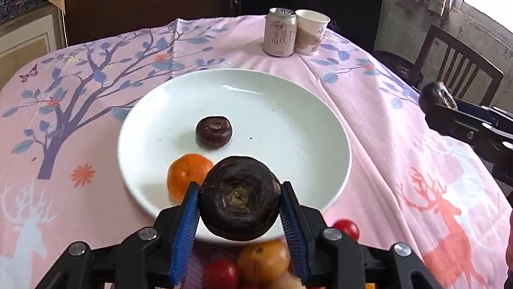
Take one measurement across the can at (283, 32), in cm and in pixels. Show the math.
True size ≈ 6.3 cm
Edge pixels: (264, 30), (296, 34)
Size in the image = √((296 − 264)² + (34 − 30)²) = 32 px
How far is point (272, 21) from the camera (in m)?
0.428
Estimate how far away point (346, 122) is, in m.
0.327
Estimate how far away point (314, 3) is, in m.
1.130
